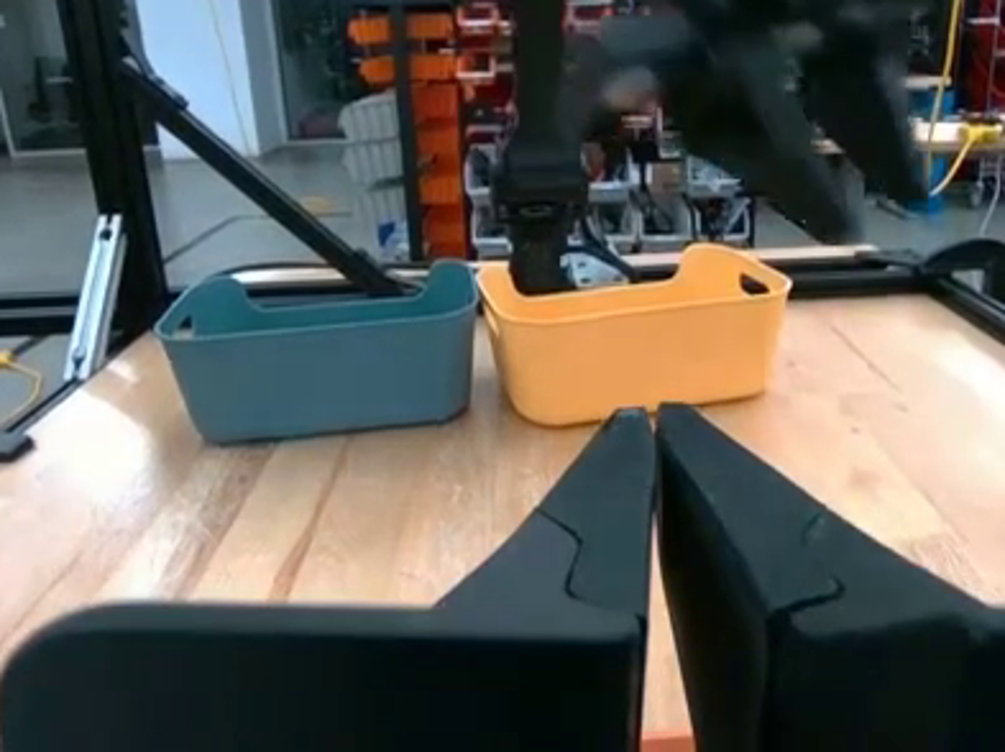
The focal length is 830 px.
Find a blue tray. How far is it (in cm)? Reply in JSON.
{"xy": [290, 369], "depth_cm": 51.5}
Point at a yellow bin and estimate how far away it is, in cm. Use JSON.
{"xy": [648, 344], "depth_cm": 54.2}
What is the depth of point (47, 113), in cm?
514.5
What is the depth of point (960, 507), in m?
0.435
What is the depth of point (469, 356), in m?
0.548
